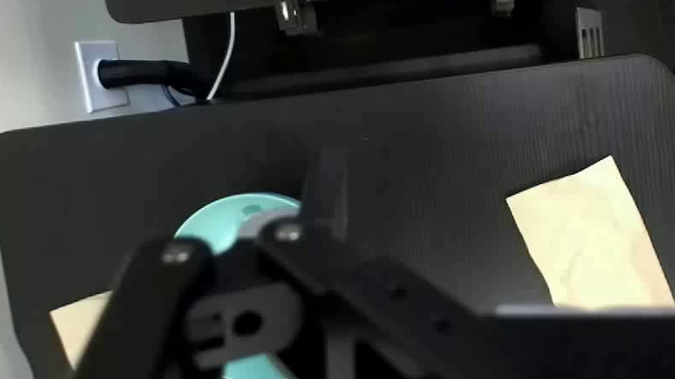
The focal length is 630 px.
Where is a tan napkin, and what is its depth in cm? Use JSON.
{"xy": [577, 215], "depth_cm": 58.8}
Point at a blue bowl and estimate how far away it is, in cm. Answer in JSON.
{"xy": [213, 225], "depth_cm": 60.0}
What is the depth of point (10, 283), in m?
0.626
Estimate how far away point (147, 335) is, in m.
0.088
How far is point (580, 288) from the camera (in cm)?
59.3
